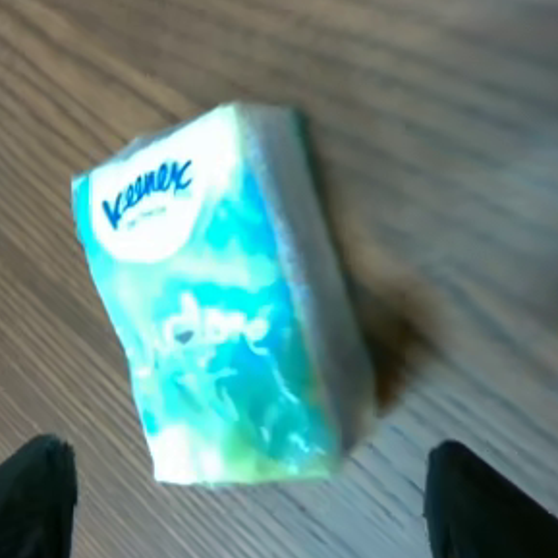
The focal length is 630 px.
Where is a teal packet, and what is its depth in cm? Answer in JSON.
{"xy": [203, 234], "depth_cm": 12.4}
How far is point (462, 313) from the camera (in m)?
0.128
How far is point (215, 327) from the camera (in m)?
0.127
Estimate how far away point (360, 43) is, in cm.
13.1
